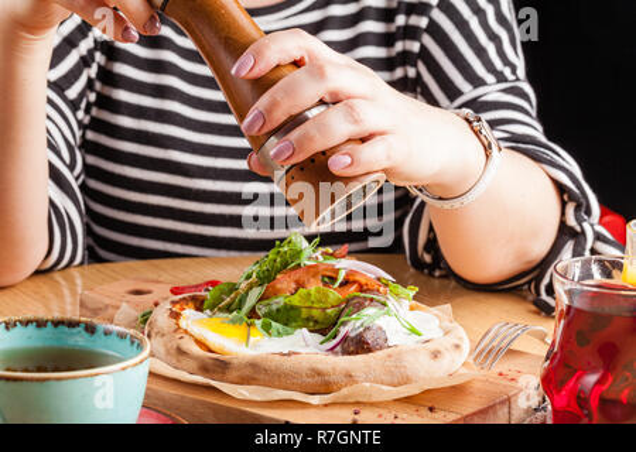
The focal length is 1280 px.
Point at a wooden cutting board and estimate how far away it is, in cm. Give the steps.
Position in the image: (424, 407)
Edge pixels: (81, 314), (530, 411)
Apparent size = sqrt((530 - 81)^2 + (411 - 314)^2) = 459 px
Real size: about 26.9 cm
Depth = focal length * real size / apparent size = 1280 * 26.9 / 459 = 75.0 cm
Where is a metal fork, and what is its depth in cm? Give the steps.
Position in the image: (502, 342)
Edge pixels: (471, 358), (542, 326)
Apparent size = sqrt((542 - 471)^2 + (358 - 326)^2) = 78 px
Real size: about 4.9 cm
Depth = focal length * real size / apparent size = 1280 * 4.9 / 78 = 80.4 cm
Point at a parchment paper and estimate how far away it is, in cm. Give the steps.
Position in the image: (325, 399)
Edge pixels: (156, 373), (478, 373)
Apparent size = 478 - 156 = 322 px
Real size: about 18.5 cm
Depth = focal length * real size / apparent size = 1280 * 18.5 / 322 = 73.5 cm
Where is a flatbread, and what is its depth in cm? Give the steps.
Position in the image: (310, 363)
Edge pixels: (154, 355), (460, 363)
Apparent size = sqrt((460 - 154)^2 + (363 - 355)^2) = 306 px
Real size: about 18.2 cm
Depth = focal length * real size / apparent size = 1280 * 18.2 / 306 = 76.1 cm
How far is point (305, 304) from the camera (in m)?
0.82
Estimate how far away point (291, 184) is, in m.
0.72
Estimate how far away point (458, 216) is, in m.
0.98
